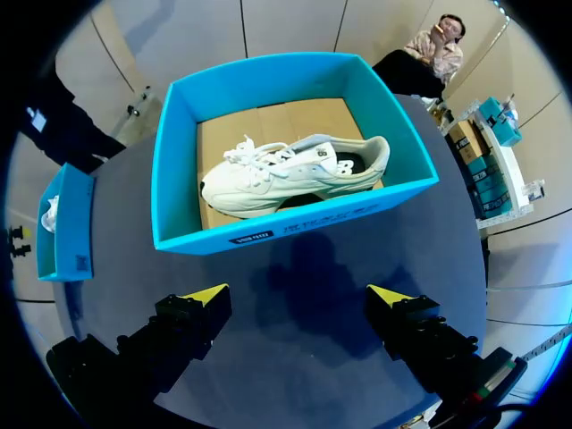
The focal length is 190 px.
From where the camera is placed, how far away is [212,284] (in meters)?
0.290

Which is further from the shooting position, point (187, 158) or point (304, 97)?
point (304, 97)

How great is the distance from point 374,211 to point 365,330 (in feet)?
0.724

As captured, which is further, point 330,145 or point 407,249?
point 407,249

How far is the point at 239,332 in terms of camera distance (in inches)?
10.87

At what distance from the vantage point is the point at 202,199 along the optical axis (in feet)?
1.033

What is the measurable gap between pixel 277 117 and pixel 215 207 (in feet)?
0.772

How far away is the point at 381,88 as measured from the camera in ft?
0.817

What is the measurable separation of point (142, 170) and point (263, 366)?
0.499 metres

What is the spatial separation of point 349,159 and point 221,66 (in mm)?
285

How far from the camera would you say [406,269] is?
1.048 feet

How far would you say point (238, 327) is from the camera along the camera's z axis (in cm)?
27.8

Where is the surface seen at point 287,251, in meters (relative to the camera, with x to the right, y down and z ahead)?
(-0.019, 0.053, 0.312)

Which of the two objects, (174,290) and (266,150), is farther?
(174,290)

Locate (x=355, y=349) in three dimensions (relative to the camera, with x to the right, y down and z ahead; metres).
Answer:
(0.106, 0.244, 0.281)

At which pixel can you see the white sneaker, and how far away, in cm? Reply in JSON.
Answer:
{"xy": [287, 170], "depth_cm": 22.6}

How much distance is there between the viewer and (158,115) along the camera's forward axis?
1.212 metres

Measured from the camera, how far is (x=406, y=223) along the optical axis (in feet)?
1.112
